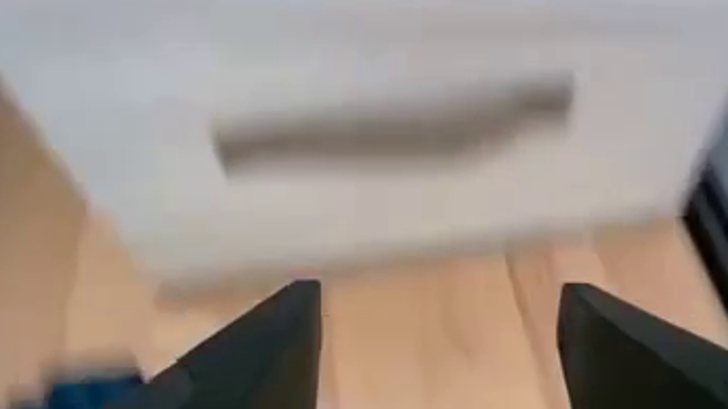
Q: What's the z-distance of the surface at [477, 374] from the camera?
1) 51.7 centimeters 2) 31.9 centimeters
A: 2)
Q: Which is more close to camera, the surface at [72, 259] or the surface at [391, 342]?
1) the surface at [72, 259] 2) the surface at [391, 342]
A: 2)
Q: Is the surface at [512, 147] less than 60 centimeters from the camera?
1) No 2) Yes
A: 2)
